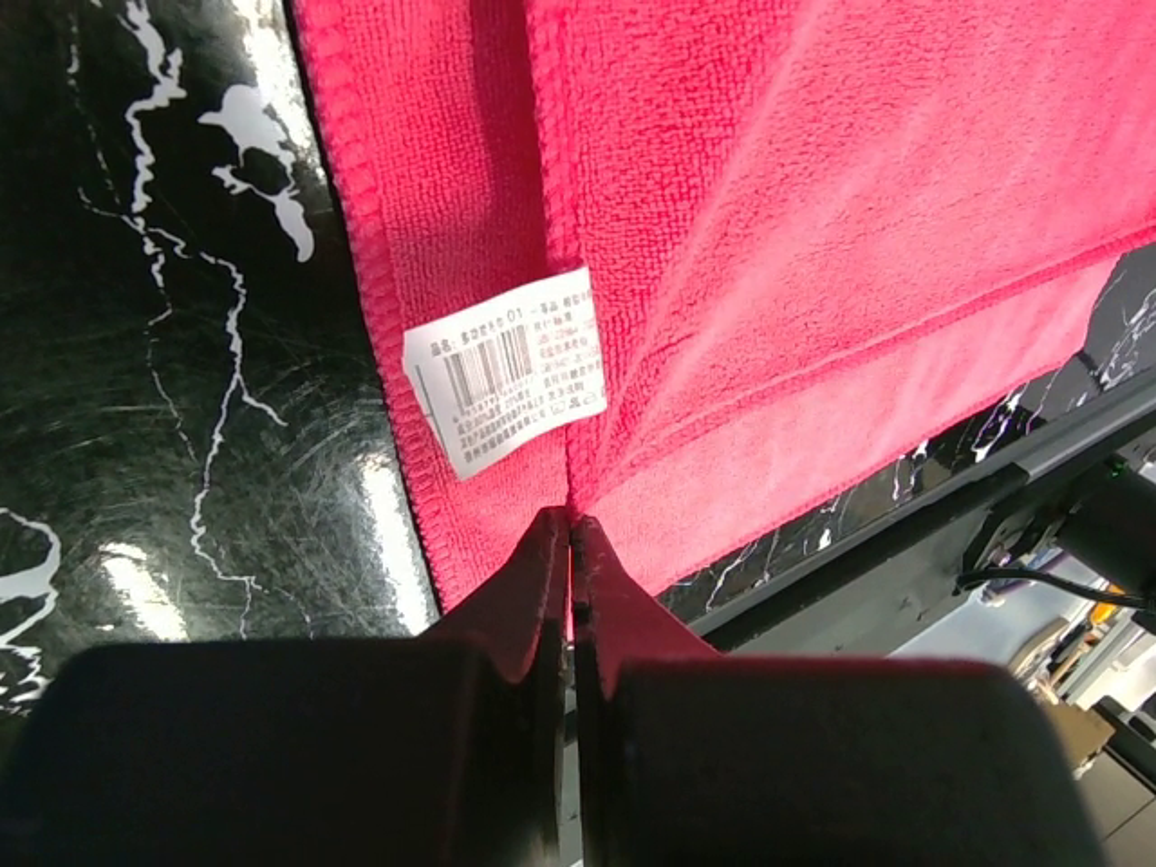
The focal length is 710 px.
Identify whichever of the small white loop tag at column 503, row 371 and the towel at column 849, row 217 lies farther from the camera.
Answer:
the towel
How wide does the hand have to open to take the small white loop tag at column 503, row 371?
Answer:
1.4 inches
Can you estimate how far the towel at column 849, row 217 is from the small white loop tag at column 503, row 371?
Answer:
3.9 inches
